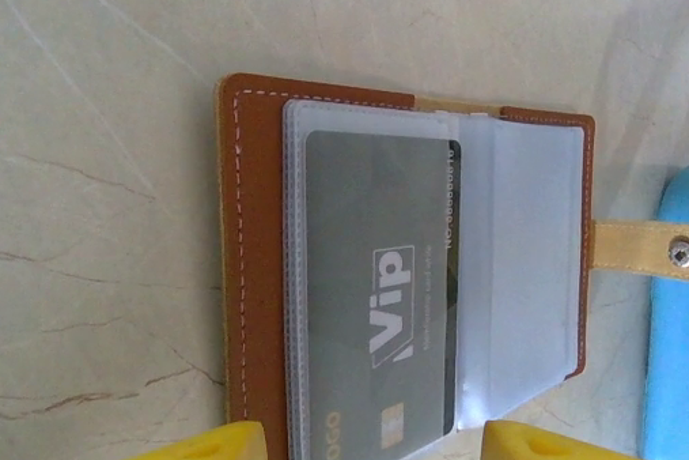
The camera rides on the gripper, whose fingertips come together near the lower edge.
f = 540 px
I can touch the card holder at (252, 274) with my fingertips by moving two centimetres to the left, two centimetres up and three centimetres forward.
